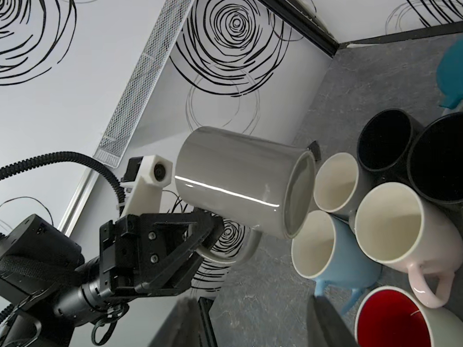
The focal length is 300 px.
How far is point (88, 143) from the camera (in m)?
0.655
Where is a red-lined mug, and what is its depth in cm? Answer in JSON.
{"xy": [415, 341], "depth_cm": 31.9}
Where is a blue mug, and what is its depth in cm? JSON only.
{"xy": [336, 249], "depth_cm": 35.0}
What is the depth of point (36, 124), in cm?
61.8
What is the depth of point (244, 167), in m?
0.224
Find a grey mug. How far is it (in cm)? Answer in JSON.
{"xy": [245, 178], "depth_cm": 22.2}
